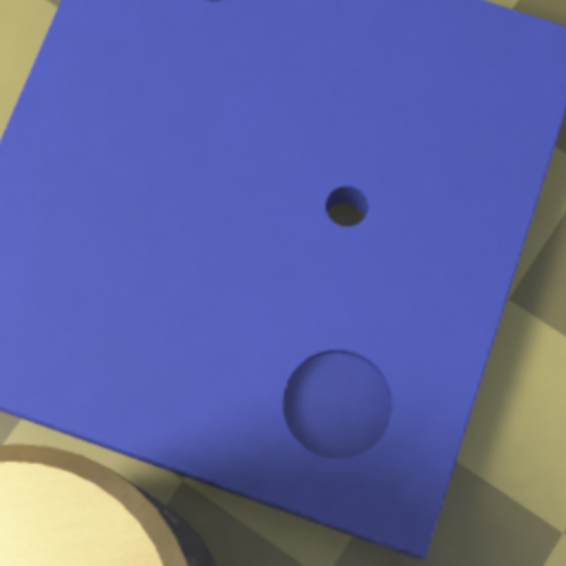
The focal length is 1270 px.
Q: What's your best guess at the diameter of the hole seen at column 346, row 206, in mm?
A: approx. 12 mm
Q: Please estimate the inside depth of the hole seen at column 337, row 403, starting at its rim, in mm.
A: approx. 6 mm
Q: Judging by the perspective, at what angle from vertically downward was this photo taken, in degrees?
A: approx. 14°
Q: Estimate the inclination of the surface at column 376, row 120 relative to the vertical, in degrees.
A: approx. 90°
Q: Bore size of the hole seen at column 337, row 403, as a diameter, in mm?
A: approx. 30 mm
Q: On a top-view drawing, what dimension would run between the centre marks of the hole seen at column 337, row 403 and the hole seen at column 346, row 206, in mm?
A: approx. 56 mm
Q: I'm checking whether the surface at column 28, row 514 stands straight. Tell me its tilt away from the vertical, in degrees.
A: approx. 90°
